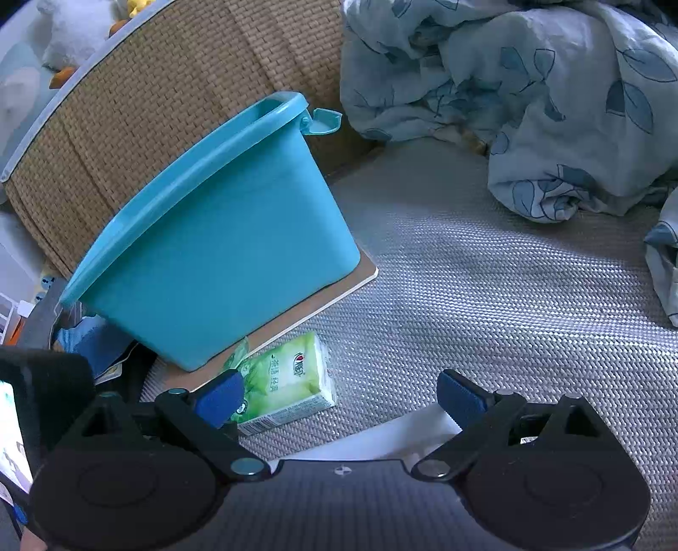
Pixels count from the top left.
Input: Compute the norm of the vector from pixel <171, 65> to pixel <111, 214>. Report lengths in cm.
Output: It comes to 26.4 cm.
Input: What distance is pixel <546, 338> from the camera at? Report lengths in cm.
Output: Close to 15.1 cm.
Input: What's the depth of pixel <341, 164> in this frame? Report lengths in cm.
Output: Approximately 45.6 cm.
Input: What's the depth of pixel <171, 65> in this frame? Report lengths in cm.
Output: Somewhere near 32.8 cm.
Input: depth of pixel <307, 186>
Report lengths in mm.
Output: Around 208 mm.
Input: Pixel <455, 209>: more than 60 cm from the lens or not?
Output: No
